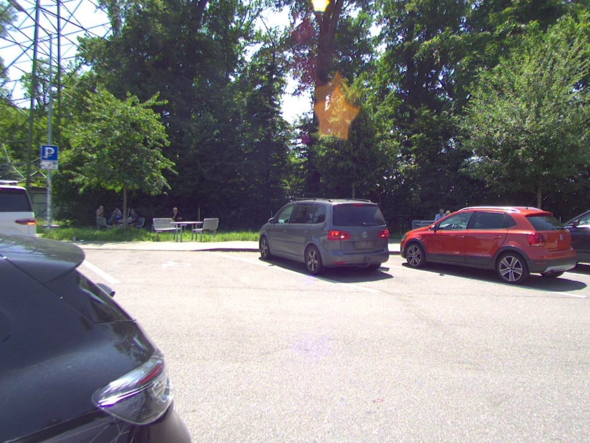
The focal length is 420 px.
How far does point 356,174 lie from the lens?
725 inches

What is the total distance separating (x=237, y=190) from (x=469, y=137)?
557 inches

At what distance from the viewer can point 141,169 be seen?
17.8m

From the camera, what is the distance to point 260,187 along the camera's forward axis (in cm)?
2853

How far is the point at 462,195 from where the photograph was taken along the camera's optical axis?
23495 millimetres

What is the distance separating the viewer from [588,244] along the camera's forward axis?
9593mm

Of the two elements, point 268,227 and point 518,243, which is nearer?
point 518,243

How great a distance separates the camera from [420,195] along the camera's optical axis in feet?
83.1

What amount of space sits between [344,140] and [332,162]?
3.43ft

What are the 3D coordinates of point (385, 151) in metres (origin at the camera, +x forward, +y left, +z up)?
(17.91, -3.88, 2.90)

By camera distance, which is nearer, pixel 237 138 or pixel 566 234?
pixel 566 234

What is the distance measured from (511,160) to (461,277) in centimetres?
1045

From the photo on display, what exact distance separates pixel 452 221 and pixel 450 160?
15710mm

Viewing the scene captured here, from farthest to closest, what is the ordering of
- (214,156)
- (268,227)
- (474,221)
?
(214,156), (268,227), (474,221)

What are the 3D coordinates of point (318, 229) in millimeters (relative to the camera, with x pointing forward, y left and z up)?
(9053, -503, -165)

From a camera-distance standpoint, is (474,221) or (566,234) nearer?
(566,234)

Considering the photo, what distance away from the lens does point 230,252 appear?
42.2 ft

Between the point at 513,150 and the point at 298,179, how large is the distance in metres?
16.7

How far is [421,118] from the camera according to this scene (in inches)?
967

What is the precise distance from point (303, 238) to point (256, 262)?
181 cm

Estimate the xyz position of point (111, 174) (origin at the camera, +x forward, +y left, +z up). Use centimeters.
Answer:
(1867, 802, 199)

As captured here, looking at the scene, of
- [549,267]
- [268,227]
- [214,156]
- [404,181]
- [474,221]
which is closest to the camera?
[549,267]

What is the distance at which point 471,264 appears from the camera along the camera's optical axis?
9.03 metres
